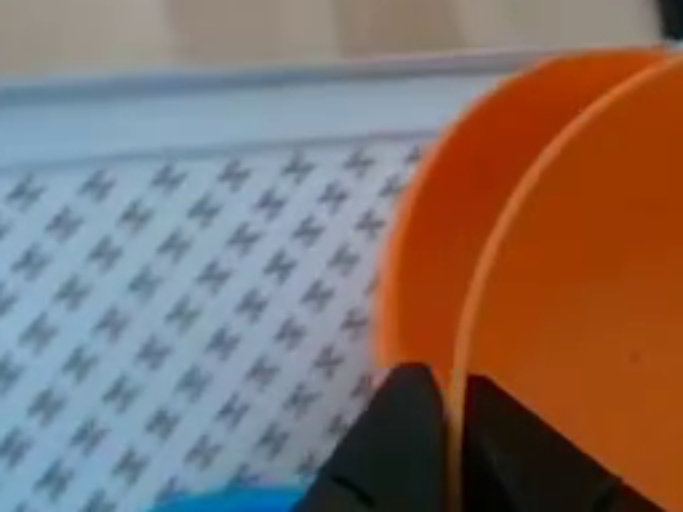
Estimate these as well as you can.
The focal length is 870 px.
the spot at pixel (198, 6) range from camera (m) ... 0.218
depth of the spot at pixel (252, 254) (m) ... 0.208
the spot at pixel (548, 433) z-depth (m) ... 0.086
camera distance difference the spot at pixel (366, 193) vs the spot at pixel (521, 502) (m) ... 0.146
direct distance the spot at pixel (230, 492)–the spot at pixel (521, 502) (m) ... 0.131
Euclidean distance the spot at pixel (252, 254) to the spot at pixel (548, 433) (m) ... 0.131
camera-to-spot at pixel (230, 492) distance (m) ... 0.192
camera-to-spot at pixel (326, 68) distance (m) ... 0.219
